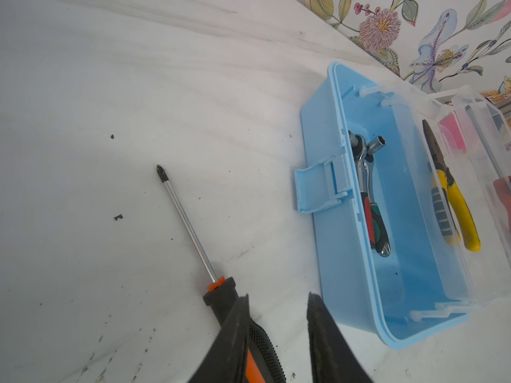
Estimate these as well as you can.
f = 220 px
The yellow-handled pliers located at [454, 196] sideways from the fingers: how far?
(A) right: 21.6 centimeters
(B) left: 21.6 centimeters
(A) right: 21.6 centimeters
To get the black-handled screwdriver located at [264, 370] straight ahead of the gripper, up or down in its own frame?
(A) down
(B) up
(A) down
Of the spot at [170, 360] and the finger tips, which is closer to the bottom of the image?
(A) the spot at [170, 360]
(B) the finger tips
(A) the spot at [170, 360]
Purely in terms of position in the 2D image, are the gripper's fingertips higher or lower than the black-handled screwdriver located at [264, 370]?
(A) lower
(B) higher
(B) higher
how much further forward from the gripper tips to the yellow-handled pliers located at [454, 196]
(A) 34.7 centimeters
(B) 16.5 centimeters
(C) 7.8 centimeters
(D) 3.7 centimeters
(B) 16.5 centimeters
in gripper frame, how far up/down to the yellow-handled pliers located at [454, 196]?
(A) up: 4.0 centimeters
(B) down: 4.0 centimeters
(B) down: 4.0 centimeters
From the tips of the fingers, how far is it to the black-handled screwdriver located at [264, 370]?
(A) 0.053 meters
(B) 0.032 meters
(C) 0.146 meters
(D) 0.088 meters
(D) 0.088 meters
